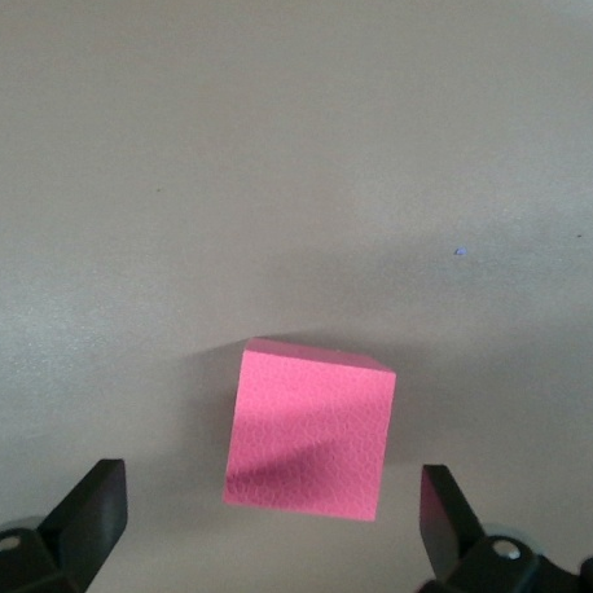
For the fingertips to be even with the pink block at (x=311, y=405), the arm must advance 3 centimetres.
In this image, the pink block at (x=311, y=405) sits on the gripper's right.
